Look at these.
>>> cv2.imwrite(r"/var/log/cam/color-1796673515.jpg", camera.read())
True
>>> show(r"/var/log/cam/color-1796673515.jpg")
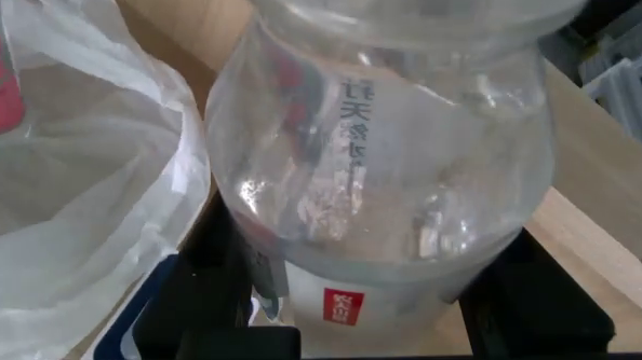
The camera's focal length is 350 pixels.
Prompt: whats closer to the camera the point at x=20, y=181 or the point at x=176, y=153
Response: the point at x=20, y=181

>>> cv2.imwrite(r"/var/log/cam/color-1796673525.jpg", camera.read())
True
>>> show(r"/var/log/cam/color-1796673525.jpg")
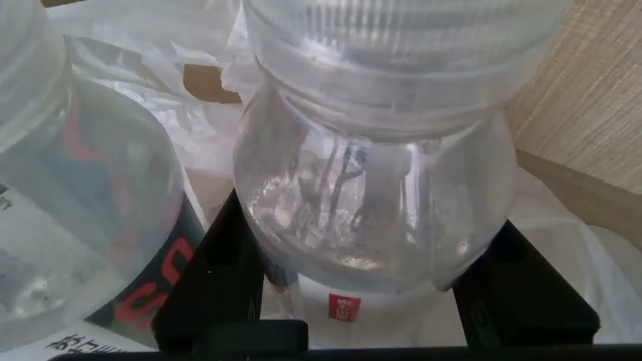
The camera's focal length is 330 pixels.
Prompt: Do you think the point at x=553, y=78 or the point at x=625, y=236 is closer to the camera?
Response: the point at x=553, y=78

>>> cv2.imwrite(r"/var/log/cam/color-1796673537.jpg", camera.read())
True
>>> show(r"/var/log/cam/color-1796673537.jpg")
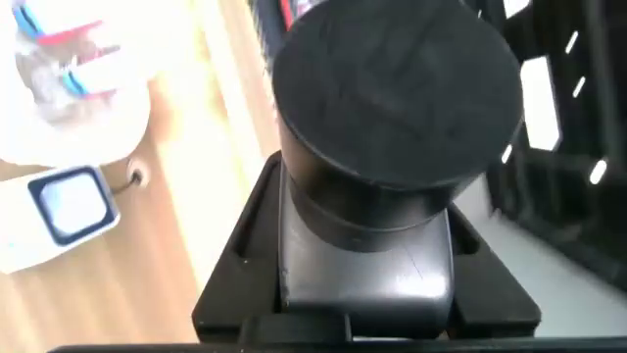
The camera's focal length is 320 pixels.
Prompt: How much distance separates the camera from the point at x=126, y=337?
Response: approximately 0.509 meters

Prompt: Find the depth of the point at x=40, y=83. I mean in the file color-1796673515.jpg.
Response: approximately 0.339 meters

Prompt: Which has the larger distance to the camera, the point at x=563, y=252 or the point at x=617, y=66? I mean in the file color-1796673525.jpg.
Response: the point at x=563, y=252

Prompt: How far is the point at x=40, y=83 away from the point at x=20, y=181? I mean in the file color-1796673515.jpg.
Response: approximately 0.112 meters

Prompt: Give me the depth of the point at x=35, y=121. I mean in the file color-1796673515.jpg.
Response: approximately 0.325 meters

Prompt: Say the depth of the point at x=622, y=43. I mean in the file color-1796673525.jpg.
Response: approximately 0.181 meters

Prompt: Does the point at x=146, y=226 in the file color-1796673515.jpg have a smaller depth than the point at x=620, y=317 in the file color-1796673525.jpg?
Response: no

